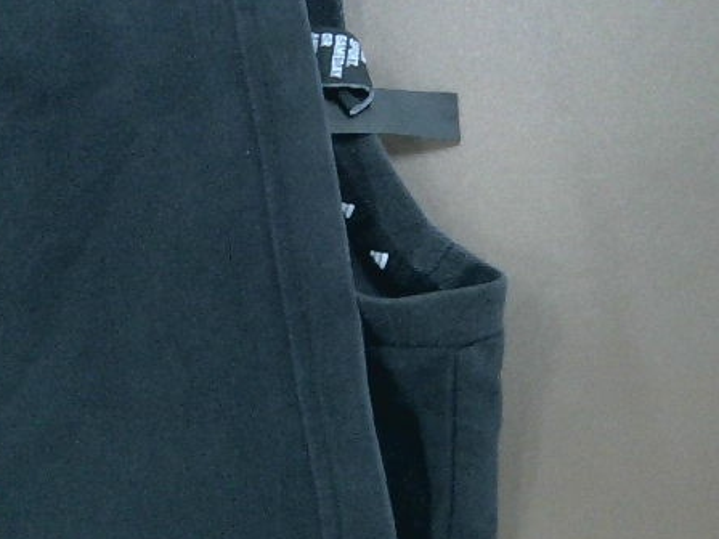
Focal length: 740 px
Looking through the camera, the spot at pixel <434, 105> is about 23.1 cm away.
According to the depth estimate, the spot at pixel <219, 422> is 21.3 cm from the camera.
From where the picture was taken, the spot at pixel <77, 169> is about 22.3 cm away.
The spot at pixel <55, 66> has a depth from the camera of 22.7 cm.
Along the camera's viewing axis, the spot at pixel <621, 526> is 21.7 cm out.
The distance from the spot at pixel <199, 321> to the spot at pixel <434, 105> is 9.8 cm.
